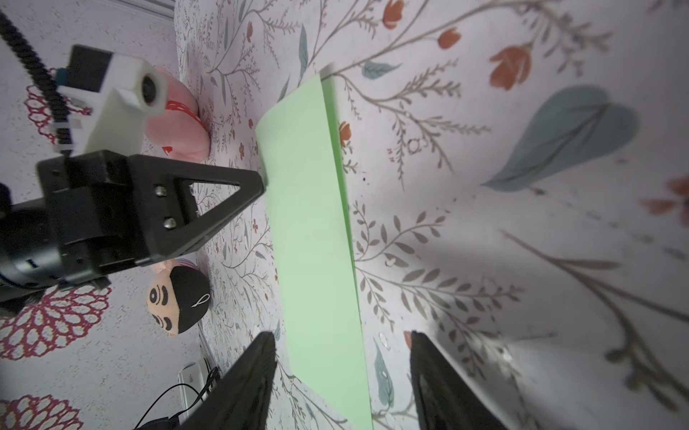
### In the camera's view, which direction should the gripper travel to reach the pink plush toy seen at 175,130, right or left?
left

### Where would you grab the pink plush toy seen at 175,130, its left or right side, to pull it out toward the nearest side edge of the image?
left

